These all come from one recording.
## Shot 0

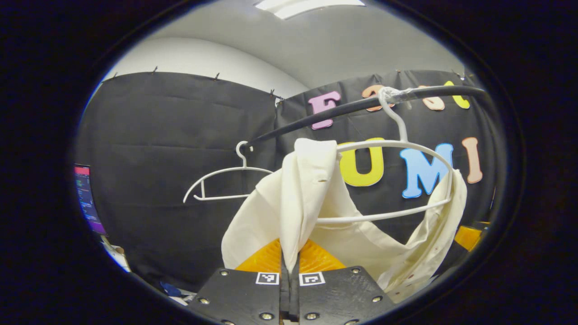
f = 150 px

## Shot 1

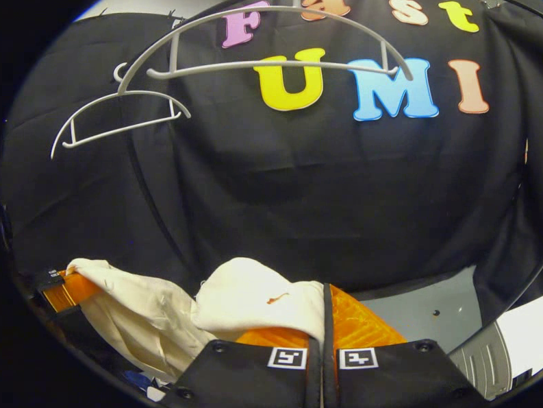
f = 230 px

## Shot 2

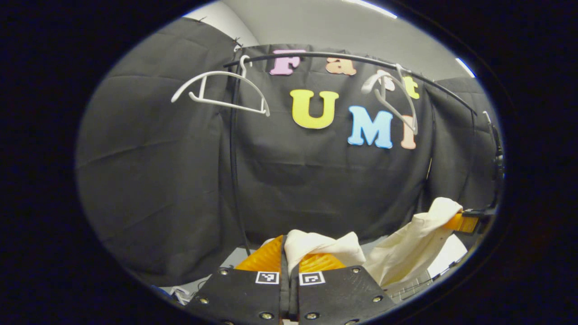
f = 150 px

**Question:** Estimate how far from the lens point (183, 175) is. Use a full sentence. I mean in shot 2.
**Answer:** The camera's distance to point (183, 175) comes out to 26.5 inches.

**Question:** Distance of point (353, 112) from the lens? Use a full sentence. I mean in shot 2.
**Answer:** The z-distance from the camera to point (353, 112) is 35.1 inches.

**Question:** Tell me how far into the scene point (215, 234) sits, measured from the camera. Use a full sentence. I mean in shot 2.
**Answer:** The distance from the camera to point (215, 234) is 33.5 inches.

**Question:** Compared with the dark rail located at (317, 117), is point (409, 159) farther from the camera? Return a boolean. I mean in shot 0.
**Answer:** true

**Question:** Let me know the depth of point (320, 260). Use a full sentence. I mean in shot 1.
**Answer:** Seen from the camera, point (320, 260) lies at a depth of 41.7 inches.

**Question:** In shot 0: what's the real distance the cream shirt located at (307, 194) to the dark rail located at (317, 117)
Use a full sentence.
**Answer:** Measured in 3D, the distance from the cream shirt located at (307, 194) to the dark rail located at (317, 117) is 7.6 inches.

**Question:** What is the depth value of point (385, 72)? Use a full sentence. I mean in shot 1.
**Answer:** The distance between the lens and point (385, 72) is 8.6 inches.

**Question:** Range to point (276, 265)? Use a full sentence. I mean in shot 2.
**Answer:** Point (276, 265) sits 3.1 inches from the camera.

